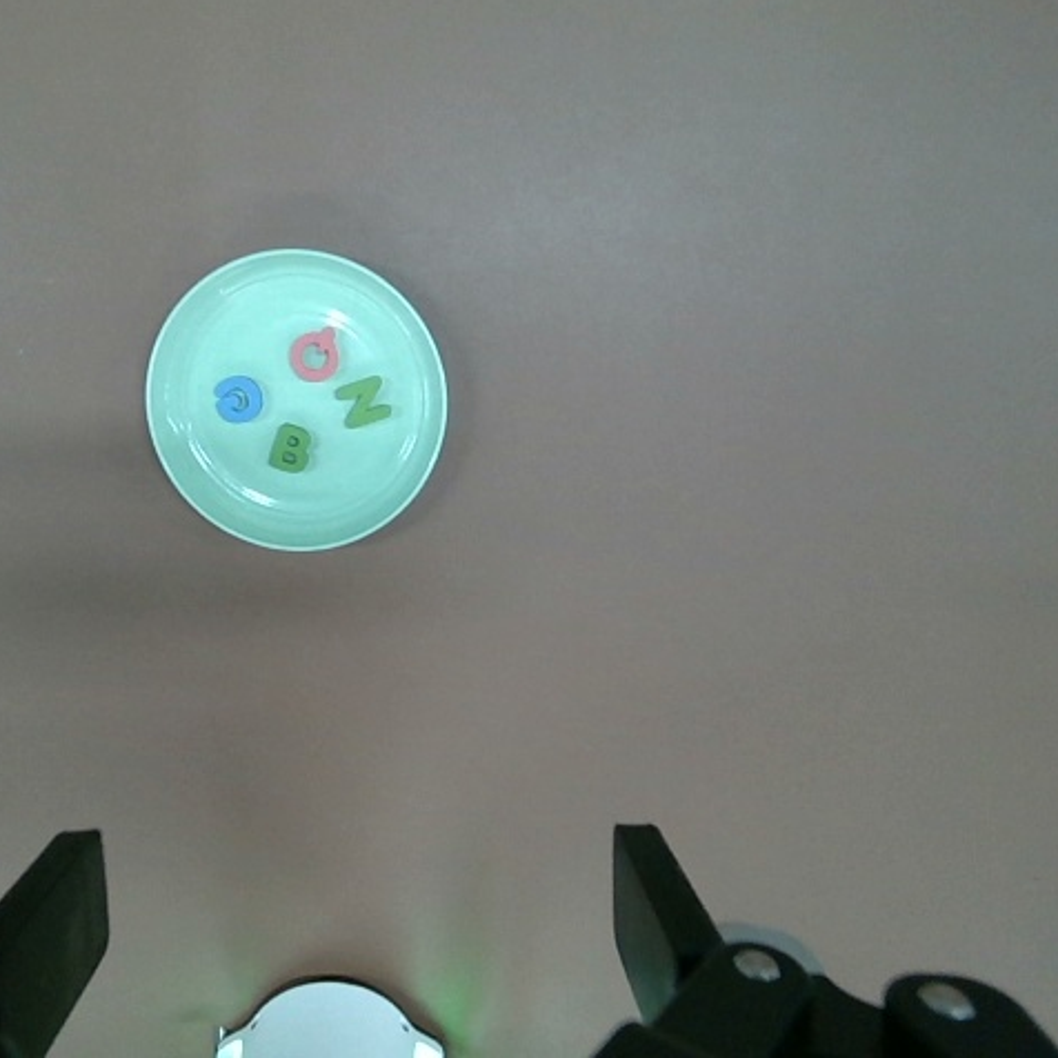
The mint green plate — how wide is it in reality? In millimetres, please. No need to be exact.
197
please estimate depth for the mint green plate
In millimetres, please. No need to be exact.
587
